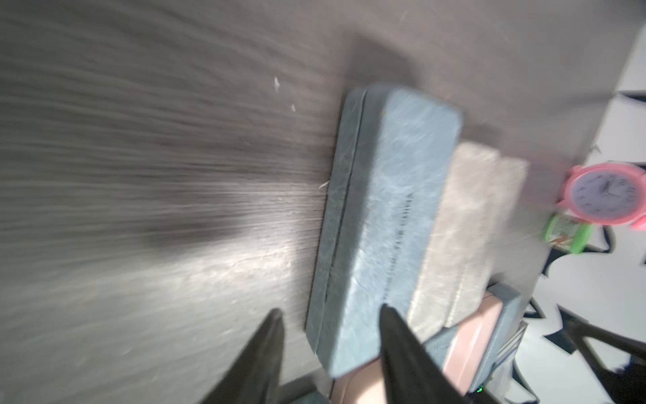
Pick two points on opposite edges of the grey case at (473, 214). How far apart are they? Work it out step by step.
Actual span ≈ 15.1 cm
Endpoints: (435, 333), (495, 149)
Span in the image = √((495 − 435)² + (333 − 149)²) = 194 px
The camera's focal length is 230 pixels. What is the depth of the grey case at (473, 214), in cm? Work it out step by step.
Depth = focal length × actual span / span in the image = 230 × 15.1 / 194 = 17.9 cm
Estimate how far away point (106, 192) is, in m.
0.081
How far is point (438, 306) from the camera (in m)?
0.185
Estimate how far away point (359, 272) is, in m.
0.115
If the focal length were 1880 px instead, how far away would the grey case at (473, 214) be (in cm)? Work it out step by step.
Depth = focal length × actual span / span in the image = 1880 × 15.1 / 194 = 146.3 cm
